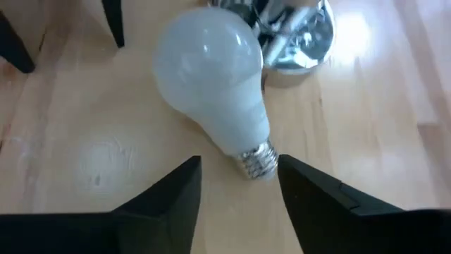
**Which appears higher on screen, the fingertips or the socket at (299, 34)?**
The socket at (299, 34)

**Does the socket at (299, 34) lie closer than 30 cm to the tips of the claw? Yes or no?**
Yes

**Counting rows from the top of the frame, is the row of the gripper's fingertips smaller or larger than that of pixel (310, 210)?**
Smaller

